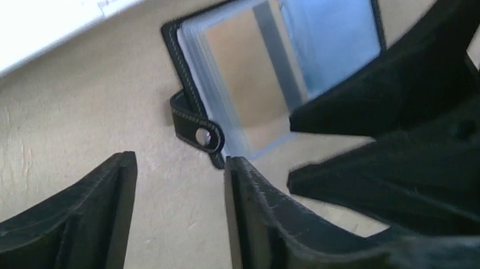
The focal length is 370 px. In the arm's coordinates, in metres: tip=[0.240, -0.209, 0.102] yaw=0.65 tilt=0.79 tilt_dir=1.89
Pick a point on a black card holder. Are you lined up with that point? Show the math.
Black card holder: at (197, 130)
Going straight down, the gripper lands at: (140, 125)
Error right in the image ≈ 0.025 m
Error up in the image ≈ 0.002 m
Image right, in the arm's axes = (cos(yaw), sin(yaw)) = (cos(0.65), sin(0.65)) = (0.796, 0.605)
Image up, in the arm's axes = (-sin(yaw), cos(yaw)) = (-0.605, 0.796)
Move = error right × image right + error up × image up = 0.025 × (0.796, 0.605) + 0.002 × (-0.605, 0.796) = (0.019, 0.017) m
Goal = tip + move = (0.240, -0.209) + (0.019, 0.017) = (0.259, -0.192) m
Length of the move = √(0.019² + 0.017²) = 0.025 m
Lined up (within 0.02 m)? 0.025 ≥ 0.02, so no
